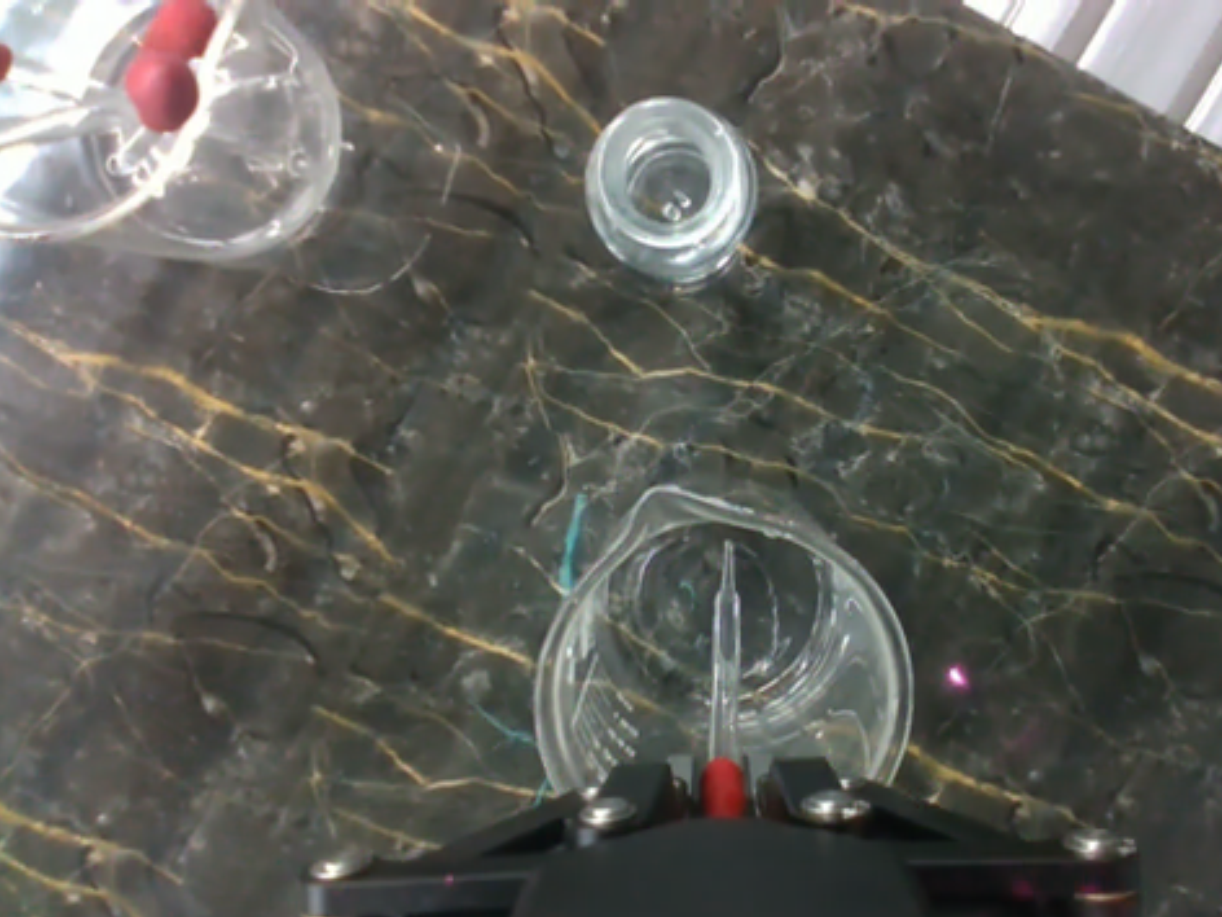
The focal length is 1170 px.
Am I right that the small vial is wider than 90 millimeters?
No.
What's the depth of the small vial in this frame? Tell me briefly.
355 millimeters from the camera.
The red bulb at x=159, y=81: how wide? Tell me briefly.
Maybe 13 millimeters.
How far does the red bulb at x=159, y=81 lie from the point of view of this shot? Tell me briefly.
That's 232 millimeters.
